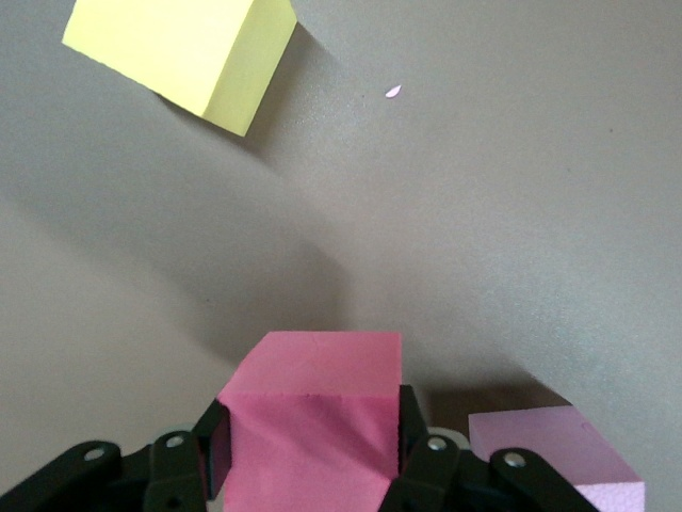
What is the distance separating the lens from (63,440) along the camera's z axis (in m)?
0.258

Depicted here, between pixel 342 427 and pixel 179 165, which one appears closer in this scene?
pixel 342 427

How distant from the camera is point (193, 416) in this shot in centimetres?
25.0

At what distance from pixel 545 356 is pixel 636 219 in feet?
0.286

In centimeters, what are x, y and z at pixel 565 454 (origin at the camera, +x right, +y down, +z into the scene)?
(10.6, 9.3, 19.6)

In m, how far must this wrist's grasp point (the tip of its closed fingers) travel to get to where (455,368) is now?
0.102

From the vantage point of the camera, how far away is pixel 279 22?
0.605ft

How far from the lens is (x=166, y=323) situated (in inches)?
9.41

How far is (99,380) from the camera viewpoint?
24.8 cm

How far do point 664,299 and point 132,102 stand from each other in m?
0.304

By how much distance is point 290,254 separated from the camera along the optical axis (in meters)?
0.227

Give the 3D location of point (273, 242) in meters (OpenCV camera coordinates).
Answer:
(-0.039, -0.010, 0.227)

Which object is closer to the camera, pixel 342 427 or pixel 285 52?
pixel 342 427

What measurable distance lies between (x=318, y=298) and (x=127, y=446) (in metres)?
0.156

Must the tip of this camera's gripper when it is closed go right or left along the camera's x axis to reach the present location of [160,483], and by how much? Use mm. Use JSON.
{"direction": "left", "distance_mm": 30}

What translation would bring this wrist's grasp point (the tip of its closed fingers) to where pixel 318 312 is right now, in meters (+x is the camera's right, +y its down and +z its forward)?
(-0.004, -0.033, 0.069)

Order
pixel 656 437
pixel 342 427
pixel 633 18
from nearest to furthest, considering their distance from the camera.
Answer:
pixel 342 427, pixel 633 18, pixel 656 437

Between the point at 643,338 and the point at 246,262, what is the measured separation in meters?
0.223

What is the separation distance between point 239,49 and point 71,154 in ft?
0.419

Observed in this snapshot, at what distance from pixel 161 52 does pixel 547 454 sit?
0.243 m

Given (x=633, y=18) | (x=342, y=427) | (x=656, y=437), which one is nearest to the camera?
(x=342, y=427)

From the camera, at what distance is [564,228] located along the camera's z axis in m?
0.217

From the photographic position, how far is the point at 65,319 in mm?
242

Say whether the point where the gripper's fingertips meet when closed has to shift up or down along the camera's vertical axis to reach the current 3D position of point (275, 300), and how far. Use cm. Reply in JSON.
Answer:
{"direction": "up", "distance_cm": 4.0}

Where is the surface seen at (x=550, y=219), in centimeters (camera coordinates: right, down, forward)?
(10.9, -2.2, 21.6)

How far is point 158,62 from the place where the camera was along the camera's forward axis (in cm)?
15.5
